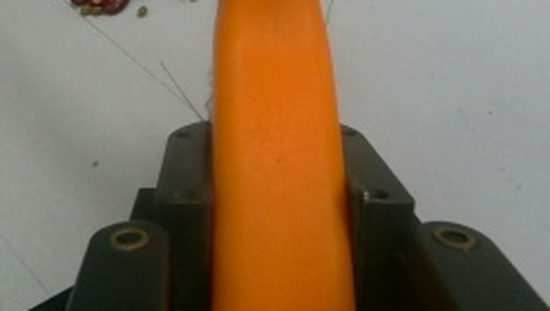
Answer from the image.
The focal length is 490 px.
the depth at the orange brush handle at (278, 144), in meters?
approx. 0.086 m

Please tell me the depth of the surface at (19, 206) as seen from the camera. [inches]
approx. 7.1 in

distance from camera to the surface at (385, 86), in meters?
approx. 0.234 m

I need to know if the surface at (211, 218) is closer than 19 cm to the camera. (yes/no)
yes

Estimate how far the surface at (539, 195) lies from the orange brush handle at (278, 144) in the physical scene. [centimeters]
approx. 17.2 cm

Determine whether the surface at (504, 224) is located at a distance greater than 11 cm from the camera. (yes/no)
yes

